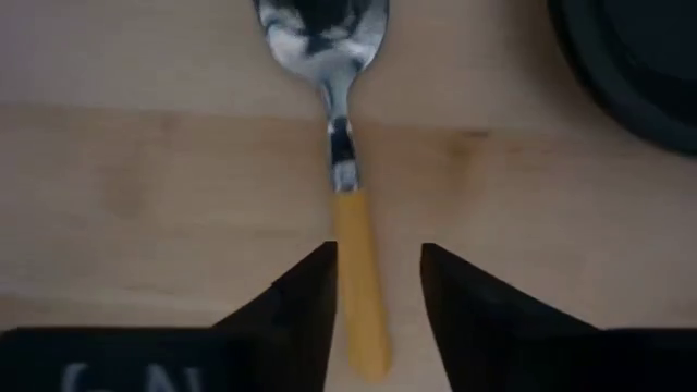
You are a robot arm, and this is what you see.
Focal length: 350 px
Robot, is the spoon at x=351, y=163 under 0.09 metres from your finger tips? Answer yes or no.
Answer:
Yes.
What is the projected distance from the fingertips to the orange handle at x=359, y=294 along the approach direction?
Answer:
0.035 metres.
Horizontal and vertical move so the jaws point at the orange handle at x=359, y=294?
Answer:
Left: 0.007 metres, then down: 0.037 metres.
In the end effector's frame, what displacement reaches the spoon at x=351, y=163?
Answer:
Left: 0.010 metres, then up: 0.022 metres, then forward: 0.035 metres.
